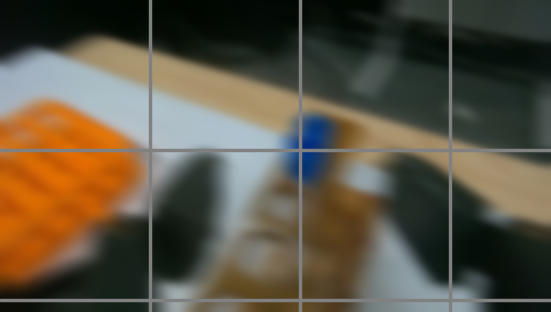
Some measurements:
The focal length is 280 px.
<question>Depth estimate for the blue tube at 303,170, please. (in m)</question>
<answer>0.12</answer>
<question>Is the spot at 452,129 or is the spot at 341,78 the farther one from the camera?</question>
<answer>spot at 341,78</answer>
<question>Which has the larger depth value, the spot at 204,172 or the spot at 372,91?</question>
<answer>spot at 372,91</answer>
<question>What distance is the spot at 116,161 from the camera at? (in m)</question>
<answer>0.23</answer>
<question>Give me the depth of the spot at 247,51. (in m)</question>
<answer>1.56</answer>
